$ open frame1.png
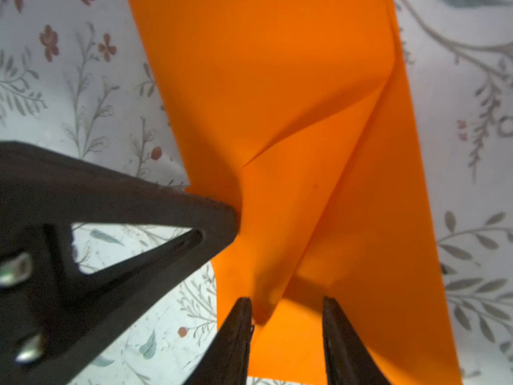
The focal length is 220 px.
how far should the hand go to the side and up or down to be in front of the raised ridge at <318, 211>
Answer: The end effector points straight at the raised ridge at <318, 211> after shifting 1.4 centimetres right and 3.7 centimetres up.
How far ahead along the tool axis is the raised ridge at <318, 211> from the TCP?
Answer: The axial distance from the jaws to the raised ridge at <318, 211> is 1.6 centimetres.
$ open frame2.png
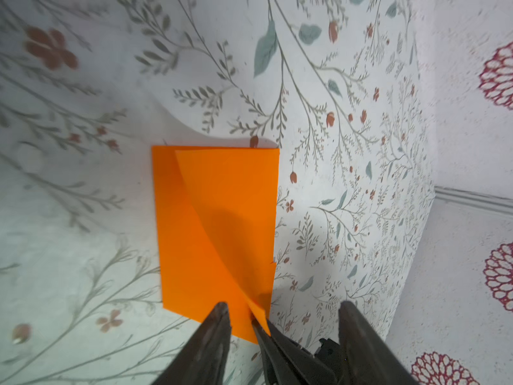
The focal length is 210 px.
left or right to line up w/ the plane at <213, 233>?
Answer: The plane at <213, 233> lies to the gripper's left.
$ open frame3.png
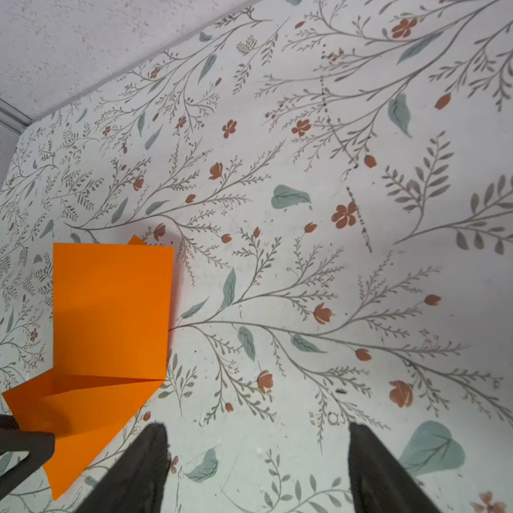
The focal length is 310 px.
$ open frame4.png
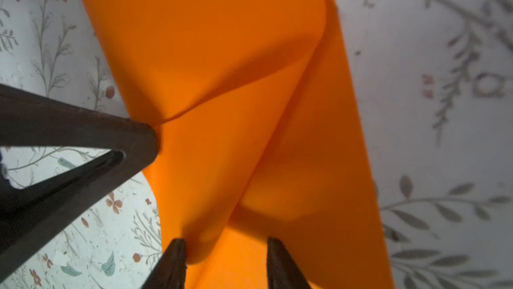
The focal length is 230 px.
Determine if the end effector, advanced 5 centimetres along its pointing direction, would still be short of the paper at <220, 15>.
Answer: no
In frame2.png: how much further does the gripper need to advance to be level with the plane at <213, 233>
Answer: Only counting the approach direction, the plane at <213, 233> is forward of the fingertip plane by 6.2 centimetres.
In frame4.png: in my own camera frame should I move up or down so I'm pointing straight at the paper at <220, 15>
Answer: To point straight at the paper at <220, 15>, the robot's hand shifts in its camera picture up.
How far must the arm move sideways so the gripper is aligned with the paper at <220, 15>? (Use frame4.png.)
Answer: The sideways correction needed to align the end effector with the paper at <220, 15> is 0.1 centimetres left.
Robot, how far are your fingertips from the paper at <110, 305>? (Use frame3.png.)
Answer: The separation between the fingertips and the paper at <110, 305> measures 18.3 centimetres.
